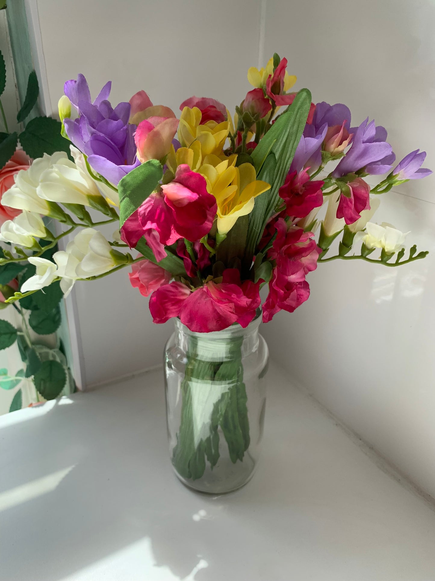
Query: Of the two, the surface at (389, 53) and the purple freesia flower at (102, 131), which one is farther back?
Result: the surface at (389, 53)
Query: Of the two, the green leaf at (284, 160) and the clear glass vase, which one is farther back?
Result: the clear glass vase
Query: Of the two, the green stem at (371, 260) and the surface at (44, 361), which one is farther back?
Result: the surface at (44, 361)
